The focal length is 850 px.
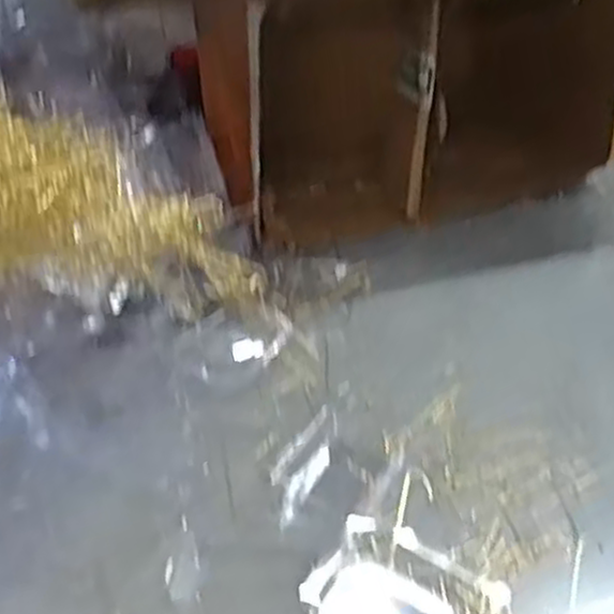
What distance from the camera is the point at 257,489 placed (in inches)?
20.13

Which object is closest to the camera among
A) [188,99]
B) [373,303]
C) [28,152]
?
[28,152]

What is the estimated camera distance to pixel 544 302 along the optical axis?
67.3 centimetres

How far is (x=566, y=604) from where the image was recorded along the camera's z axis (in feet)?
1.405

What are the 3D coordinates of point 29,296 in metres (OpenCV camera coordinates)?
(-0.158, -0.005, 0.515)

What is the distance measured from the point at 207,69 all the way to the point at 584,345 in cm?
48.4

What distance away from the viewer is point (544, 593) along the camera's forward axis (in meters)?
0.435

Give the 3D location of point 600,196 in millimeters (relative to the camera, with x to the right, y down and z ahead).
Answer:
(292, -110, 832)

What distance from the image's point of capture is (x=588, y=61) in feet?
2.609

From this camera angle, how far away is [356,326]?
25.63 inches

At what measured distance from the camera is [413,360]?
2.007 ft

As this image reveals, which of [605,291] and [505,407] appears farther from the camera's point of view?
[605,291]

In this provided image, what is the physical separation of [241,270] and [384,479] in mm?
173

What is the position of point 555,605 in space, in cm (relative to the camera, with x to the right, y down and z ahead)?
(13.1, 15.8, 42.8)

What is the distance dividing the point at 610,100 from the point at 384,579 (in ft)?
1.807

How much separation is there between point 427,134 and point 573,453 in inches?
13.69

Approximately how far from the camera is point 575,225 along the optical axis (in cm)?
77.8

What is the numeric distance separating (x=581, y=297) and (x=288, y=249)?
0.248 metres

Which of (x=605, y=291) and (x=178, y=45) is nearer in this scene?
(x=605, y=291)

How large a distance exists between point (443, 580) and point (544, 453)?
0.409ft

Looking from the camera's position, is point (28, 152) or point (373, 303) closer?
point (28, 152)

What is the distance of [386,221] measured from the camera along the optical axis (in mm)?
788

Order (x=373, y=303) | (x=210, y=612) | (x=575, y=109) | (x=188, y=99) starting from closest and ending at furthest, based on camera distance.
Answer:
(x=210, y=612) < (x=373, y=303) < (x=575, y=109) < (x=188, y=99)
